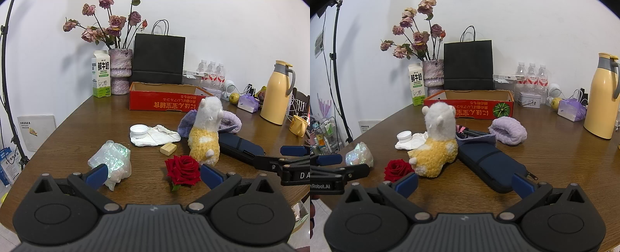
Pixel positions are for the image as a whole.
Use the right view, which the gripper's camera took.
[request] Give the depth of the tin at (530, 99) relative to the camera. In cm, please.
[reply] 63.4
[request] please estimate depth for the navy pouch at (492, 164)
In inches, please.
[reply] 9.2
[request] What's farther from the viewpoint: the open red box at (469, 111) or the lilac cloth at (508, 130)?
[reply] open red box
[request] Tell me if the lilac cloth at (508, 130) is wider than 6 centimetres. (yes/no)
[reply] yes
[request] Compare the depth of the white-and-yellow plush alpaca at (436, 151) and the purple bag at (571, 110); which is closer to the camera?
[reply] white-and-yellow plush alpaca
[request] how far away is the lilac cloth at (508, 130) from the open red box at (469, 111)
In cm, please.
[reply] 21.0
